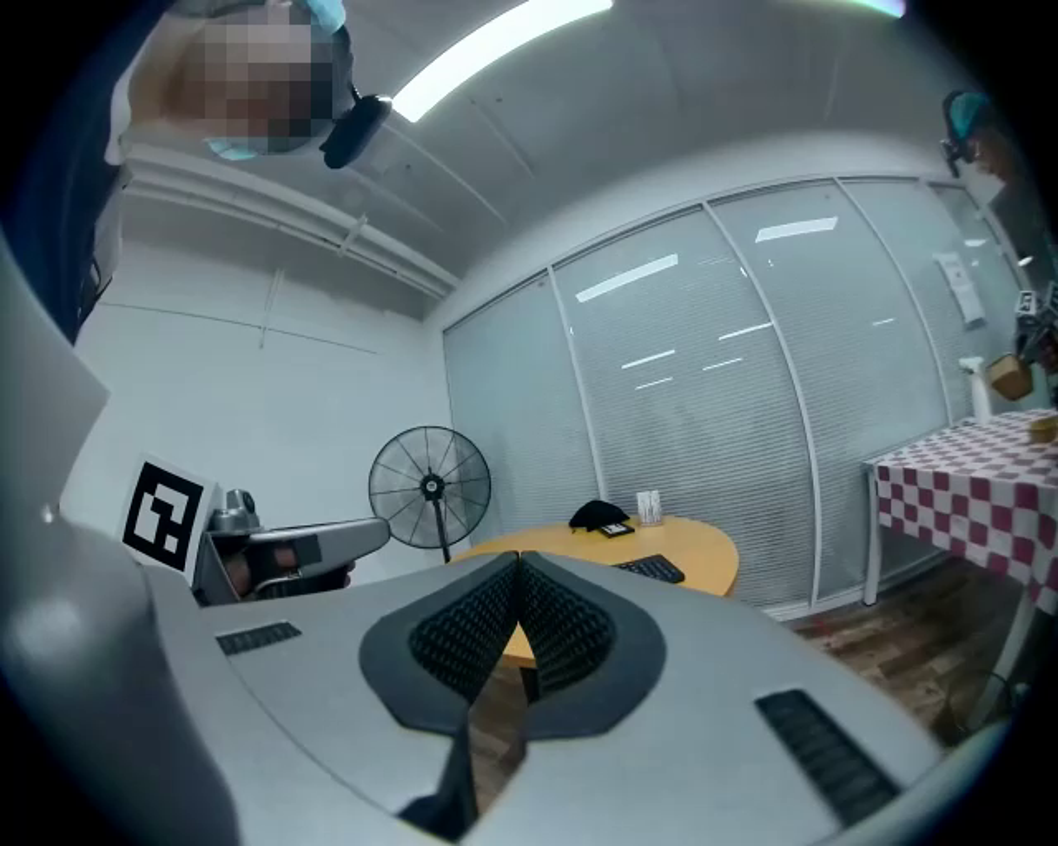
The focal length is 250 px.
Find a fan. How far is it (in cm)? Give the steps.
Pixel: (427, 471)
Edges: (402, 541), (456, 433)
Size in the image = √((456 − 402)² + (541 − 433)²) = 121 px
Physical size ≈ 74.4 cm
Distance = focal length × physical size ÷ size in the image = 250 × 74.4 ÷ 121 = 153.7 cm
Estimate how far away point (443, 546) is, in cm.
142.7
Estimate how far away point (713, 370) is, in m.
1.059
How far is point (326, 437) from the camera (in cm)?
128.1
